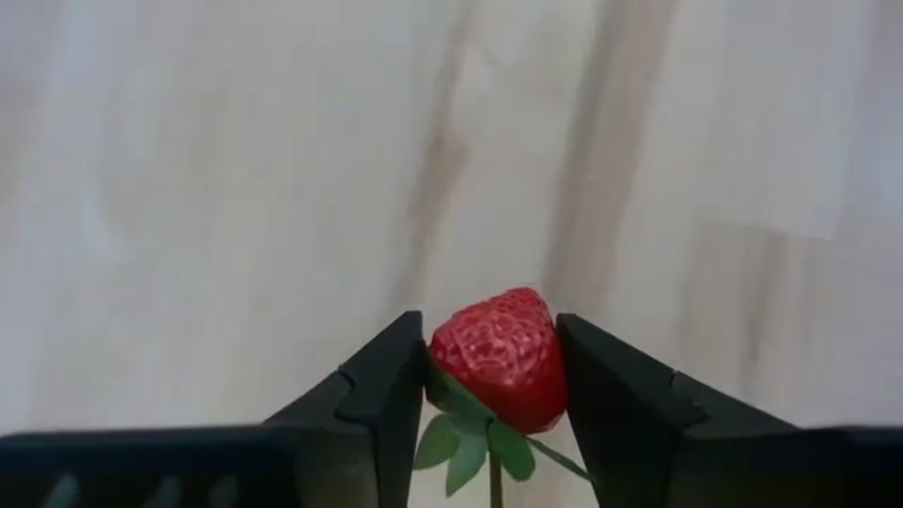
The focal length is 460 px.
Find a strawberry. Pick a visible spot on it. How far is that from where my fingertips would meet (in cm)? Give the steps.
Where the fingertips would meet: pixel (497, 338), depth ≈ 11.0 cm
Strawberry: pixel (494, 346), depth ≈ 8.9 cm
Ahead = object depth - fingertip depth = 8.9 - 11.0 = -2.1 cm
Right of the fingertips ≈ -0.2 cm
Down from the fingertips ≈ -0.2 cm
Total distance = sqrt(ahead^2 + right^2 + down^2) = sqrt((-2.1)^2 + (-0.2)^2 + (-0.2)^2) = 2.1 cm
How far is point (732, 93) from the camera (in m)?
0.16
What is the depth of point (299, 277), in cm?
15.6
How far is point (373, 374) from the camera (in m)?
0.07
